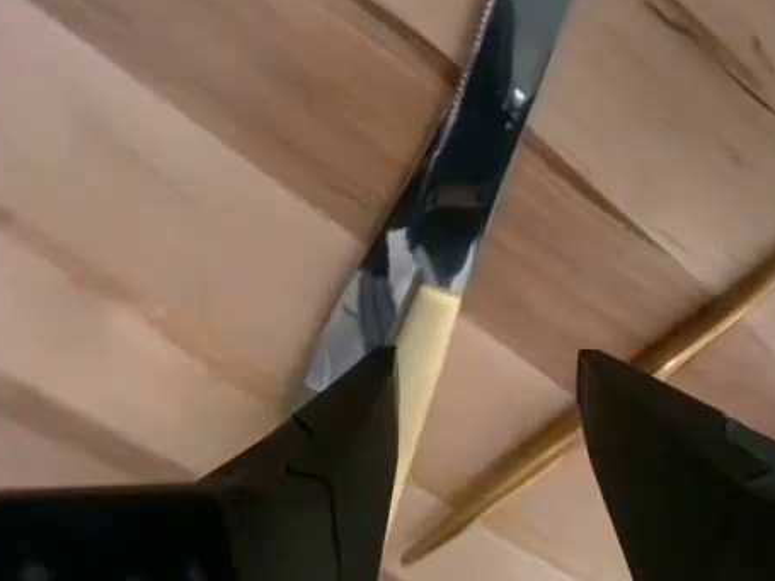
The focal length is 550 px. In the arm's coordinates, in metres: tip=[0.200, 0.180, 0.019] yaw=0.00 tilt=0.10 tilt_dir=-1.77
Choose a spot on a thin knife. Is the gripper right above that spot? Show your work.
Thin knife: pixel (399, 300)
Going straight down, the gripper lands at: (496, 301)
Error right in the image ≈ -0.024 m
Error up in the image ≈ 0.001 m
Image right, in the arm's axes = (cos(yaw), sin(yaw)) = (cos(0.00), sin(0.00)) = (1.000, 0.000)
Image up, in the arm's axes = (-sin(yaw), cos(yaw)) = (0.000, 1.000)
Move = error right · image right + error up · image up = -0.024 · (1.000, 0.000) + 0.001 · (0.000, 1.000) = (-0.024, 0.001) m
Target = tip + move = (0.200, 0.180) + (-0.024, 0.001) = (0.176, 0.181) m
Length of the move = √((-0.024)² + 0.001²) = 0.024 m
Lined up (within 0.02 m)? 0.024 ≥ 0.02, so no
